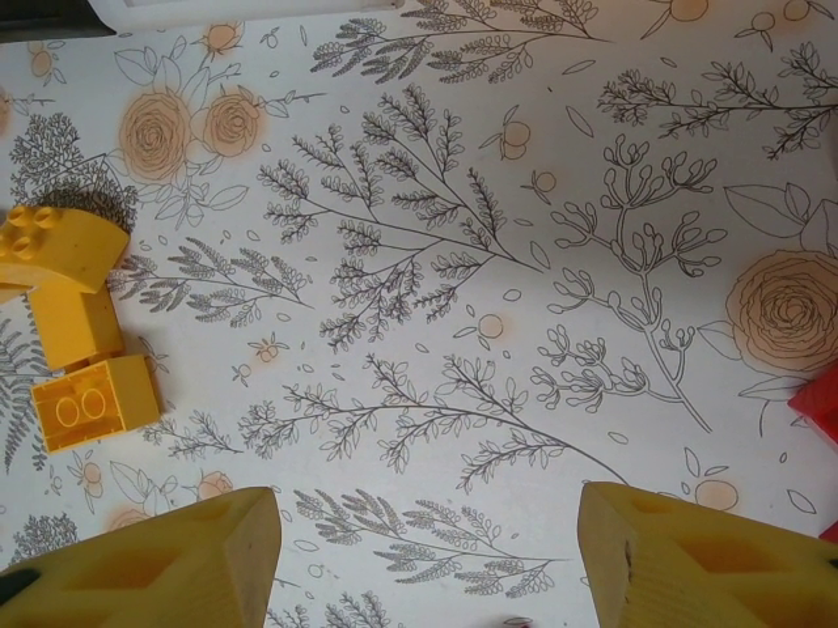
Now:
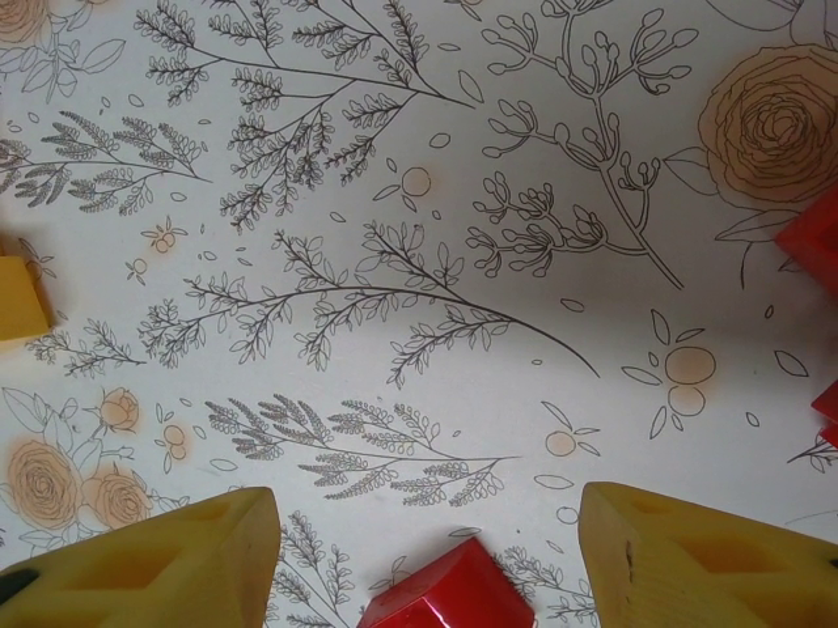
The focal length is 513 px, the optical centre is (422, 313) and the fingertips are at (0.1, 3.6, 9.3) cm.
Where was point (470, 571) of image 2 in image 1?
out of view
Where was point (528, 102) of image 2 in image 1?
[587, 272]
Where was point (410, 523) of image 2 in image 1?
[469, 610]
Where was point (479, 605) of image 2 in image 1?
out of view
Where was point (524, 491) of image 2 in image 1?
[571, 589]
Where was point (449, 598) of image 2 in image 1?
out of view
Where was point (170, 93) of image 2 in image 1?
[283, 233]
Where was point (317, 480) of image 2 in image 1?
[389, 566]
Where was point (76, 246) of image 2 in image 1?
[189, 348]
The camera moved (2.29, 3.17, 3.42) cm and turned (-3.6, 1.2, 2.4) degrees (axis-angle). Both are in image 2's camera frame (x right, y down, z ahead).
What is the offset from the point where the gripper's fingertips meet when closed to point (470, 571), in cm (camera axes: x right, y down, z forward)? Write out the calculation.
Same point in image 1: out of view, so can't triangulate
Depth ≈ 15.7 cm
Right of the camera = (x − centre x) × depth / focal length = (470 − 422) × 15.7 / 513 = 1.5 cm
Down from the camera = (y − centre y) × depth / focal length = (571 − 313) × 15.7 / 513 = 7.9 cm
From the fingertips = (right, down, depth) − fingertips = (1.5, 7.9, 15.7) − (0.1, 3.6, 9.3) = (1.4, 4.3, 6.4) cm
Between the fingers? no
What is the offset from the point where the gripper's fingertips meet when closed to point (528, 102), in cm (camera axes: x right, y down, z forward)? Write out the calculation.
Same point in image 1: (587, 272)
Lens distortion: small
Corrected for the turn = (587, 272) rotated by (3.6, -1.2, -2.4) degrees = (574, 233)
Shift in y = 233 − 102 = 131 px
Pixels from centre = 233 − 313 = -80 px
Depth = (focal length × move down − pixels from centre × move ahead) / shift = (513 × 3.17 − (-80) × 3.42) / 131 = (1626.21 − (-273.6)) / 131 = 1899.81 / 131 = 14.5 cm
Right of the camera = (x − centre x) × depth / focal length = (528 − 422) × 14.5 / 513 = 3.0 cm
Down from the camera = (y − centre y) × depth / focal length = (102 − 313) × 14.5 / 513 = -6.0 cm
From the fingertips = (right, down, depth) − fingertips = (3.0, -6.0, 14.5) − (0.1, 3.6, 9.3) = (2.9, -9.6, 5.2) cm
Between the fingers? no
